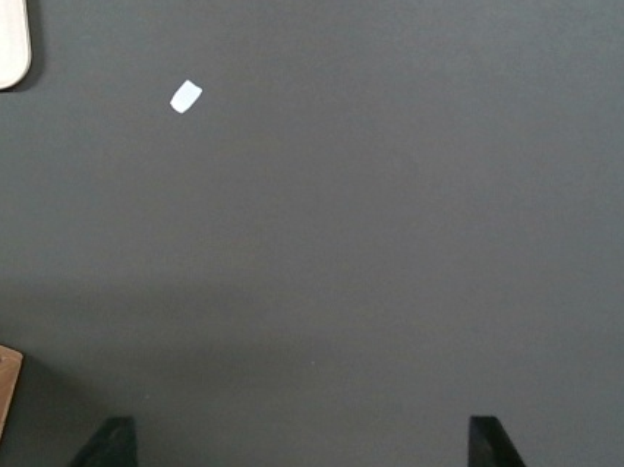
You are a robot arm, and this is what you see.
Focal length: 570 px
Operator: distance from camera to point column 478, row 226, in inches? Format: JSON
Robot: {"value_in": 21.6}
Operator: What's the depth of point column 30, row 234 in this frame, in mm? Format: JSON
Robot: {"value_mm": 561}
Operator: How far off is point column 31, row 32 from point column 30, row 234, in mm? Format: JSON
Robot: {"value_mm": 191}
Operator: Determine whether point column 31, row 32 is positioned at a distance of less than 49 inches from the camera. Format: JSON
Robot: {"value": true}
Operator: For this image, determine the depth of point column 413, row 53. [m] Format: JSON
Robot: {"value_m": 0.519}
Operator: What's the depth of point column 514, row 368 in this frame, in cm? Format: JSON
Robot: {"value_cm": 57.6}
